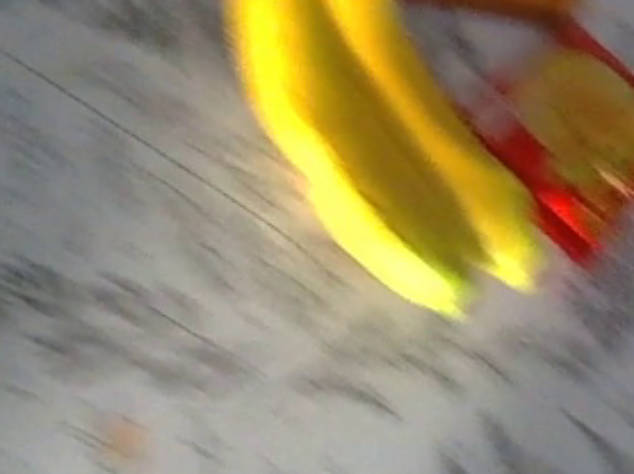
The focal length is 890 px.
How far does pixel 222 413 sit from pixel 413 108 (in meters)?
0.121

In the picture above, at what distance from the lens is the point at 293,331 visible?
29.9 cm

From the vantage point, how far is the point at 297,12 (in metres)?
0.313

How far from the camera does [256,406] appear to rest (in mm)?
286

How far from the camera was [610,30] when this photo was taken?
0.389m

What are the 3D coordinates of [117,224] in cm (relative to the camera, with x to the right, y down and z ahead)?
(-6.7, -0.4, 30.7)

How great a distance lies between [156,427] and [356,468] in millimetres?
63

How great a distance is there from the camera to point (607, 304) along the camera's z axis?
325mm

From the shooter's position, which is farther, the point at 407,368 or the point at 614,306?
the point at 614,306

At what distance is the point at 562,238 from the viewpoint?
316 millimetres

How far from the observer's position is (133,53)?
0.339 meters

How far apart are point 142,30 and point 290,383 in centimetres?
14.9

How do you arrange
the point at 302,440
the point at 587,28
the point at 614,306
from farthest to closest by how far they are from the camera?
1. the point at 587,28
2. the point at 614,306
3. the point at 302,440

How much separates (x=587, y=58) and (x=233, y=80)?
0.473 feet

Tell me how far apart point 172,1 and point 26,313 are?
138 millimetres

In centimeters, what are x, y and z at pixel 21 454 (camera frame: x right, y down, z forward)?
(-8.6, 6.3, 26.9)

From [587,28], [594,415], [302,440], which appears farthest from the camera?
[587,28]

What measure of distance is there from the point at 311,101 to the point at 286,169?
0.032m

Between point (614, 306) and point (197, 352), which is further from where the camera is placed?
point (614, 306)

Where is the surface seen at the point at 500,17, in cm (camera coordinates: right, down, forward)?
(8.0, -9.5, 37.7)

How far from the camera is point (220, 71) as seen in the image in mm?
341

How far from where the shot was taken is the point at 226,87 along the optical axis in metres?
0.339

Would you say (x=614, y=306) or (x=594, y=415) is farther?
(x=614, y=306)
